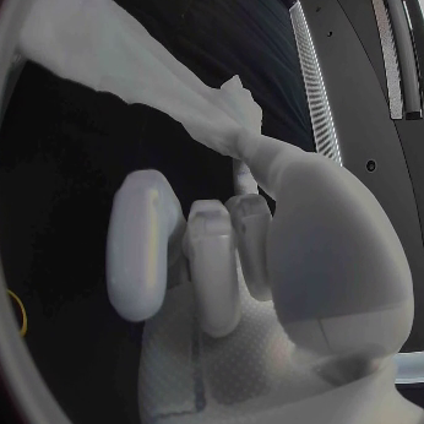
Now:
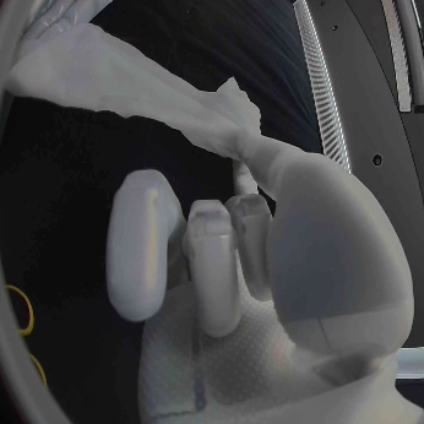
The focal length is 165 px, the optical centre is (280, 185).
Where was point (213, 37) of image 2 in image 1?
[207, 42]
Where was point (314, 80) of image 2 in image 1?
[309, 87]
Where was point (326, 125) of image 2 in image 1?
[320, 130]
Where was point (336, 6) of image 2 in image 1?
[331, 12]
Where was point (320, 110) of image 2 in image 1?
[314, 116]
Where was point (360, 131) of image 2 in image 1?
[354, 137]
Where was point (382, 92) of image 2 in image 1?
[376, 98]
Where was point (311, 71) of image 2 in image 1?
[306, 78]
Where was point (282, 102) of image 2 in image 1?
[276, 107]
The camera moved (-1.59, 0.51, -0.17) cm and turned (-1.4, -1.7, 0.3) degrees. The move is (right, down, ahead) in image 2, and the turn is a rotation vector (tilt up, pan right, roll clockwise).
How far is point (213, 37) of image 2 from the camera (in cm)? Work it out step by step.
Match in image 1: (207, 42)
Lens distortion: too large to triangulate
Depth ≈ 76.0 cm
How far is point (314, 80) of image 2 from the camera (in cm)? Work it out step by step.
Match in image 1: (309, 87)
Lens distortion: too large to triangulate
Depth ≈ 174.2 cm
